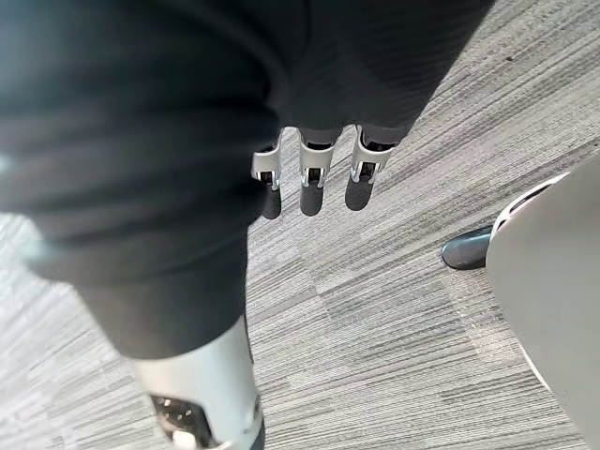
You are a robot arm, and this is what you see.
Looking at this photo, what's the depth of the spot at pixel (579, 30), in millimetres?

415 mm

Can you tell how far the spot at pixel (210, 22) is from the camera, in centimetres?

4.0 cm

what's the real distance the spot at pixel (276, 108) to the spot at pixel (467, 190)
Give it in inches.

21.2 in

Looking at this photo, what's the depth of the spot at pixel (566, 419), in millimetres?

461 mm

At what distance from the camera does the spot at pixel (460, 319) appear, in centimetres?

52.2 cm

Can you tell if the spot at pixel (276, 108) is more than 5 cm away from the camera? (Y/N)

Y

